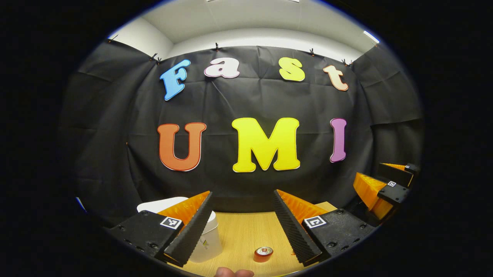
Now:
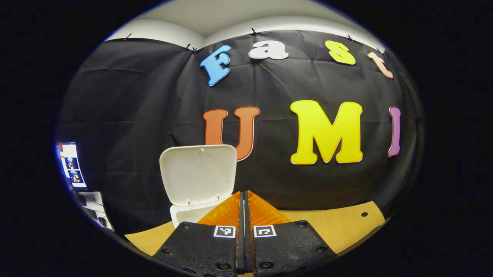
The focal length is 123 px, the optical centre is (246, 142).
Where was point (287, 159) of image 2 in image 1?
[230, 168]
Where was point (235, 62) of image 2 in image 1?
[191, 78]
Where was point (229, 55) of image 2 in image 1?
[187, 70]
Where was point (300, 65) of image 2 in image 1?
[247, 84]
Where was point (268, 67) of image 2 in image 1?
[218, 86]
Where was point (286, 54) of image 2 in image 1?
[238, 72]
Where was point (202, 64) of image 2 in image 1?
[161, 77]
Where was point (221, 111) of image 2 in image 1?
[173, 125]
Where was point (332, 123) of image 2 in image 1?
[268, 137]
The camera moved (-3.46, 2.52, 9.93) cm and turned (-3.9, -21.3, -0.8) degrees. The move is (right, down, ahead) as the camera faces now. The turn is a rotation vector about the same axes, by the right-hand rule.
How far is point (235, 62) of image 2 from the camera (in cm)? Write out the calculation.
Match in image 1: (191, 78)
Lens distortion: too large to triangulate
Estimated depth: about 58.0 cm
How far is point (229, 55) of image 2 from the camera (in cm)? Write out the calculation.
Match in image 1: (187, 70)
Lens distortion: too large to triangulate
Estimated depth: about 59.4 cm
